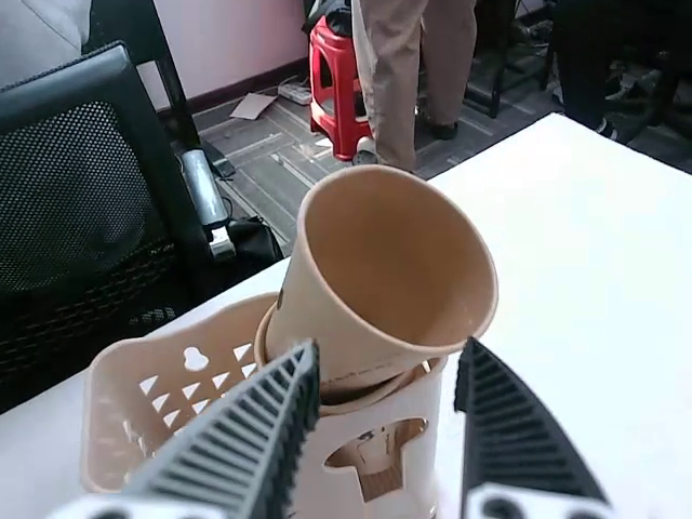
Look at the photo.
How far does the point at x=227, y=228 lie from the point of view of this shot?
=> about 67.1 cm
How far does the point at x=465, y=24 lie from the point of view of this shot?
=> about 154.4 cm
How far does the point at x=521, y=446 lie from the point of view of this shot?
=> about 9.2 cm
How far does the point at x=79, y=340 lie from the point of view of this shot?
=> about 66.9 cm
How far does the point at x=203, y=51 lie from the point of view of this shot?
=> about 203.9 cm
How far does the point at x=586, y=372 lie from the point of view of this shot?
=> about 37.1 cm
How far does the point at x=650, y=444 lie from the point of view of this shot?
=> about 33.0 cm
